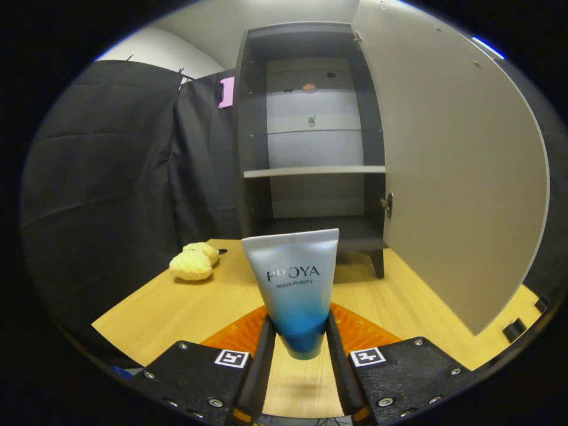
- Which one is more distant from the lens: the wooden table at pixel (186, 307) or point (230, 158)? Not visible? Then just say absent.
= point (230, 158)
- Could you estimate how far the dark cabinet is from the camera? Use meters. Not visible? Then just say absent.
= 0.652
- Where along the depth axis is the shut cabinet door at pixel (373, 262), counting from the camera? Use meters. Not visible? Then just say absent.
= absent
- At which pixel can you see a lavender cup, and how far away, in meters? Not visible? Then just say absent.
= absent
- I want to know how far point (238, 165) is from the camera. Use meters.
= 0.420
- At which pixel can you see a light shelf, and how far away, in meters? Not visible? Then just say absent.
= (312, 171), 0.393 m
